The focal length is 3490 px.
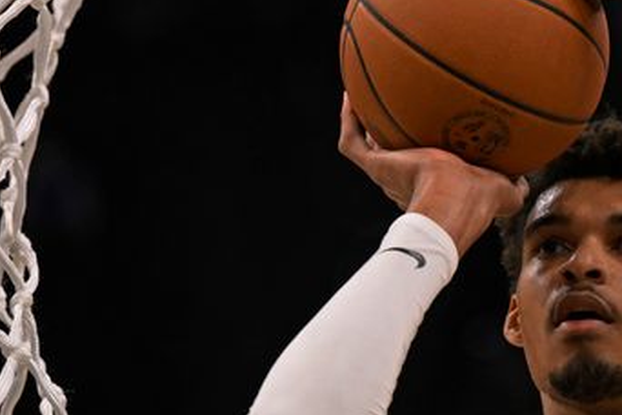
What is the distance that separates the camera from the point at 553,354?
4997 mm

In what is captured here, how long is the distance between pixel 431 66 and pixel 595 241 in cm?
79

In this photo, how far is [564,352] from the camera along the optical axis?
4981 millimetres

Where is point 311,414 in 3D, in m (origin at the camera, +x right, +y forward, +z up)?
(0.00, 3.95, -0.23)

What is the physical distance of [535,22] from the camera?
447 cm

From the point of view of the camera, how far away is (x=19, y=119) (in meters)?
5.11

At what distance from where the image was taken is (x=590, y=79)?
4580 millimetres

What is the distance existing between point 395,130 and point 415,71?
0.46 ft

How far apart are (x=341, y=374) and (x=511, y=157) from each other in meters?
0.61

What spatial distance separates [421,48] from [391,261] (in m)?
0.35

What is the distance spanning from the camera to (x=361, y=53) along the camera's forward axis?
462 cm

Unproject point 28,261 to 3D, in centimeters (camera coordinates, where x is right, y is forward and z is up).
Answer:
(-40, 494, -8)

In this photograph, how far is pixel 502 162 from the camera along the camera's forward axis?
14.8 ft

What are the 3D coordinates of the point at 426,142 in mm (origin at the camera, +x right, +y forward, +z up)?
(150, 4535, 84)

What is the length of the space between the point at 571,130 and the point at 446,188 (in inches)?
10.2

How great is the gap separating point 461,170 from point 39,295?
10621mm

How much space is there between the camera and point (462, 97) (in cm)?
443

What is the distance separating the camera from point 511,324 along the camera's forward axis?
543 centimetres
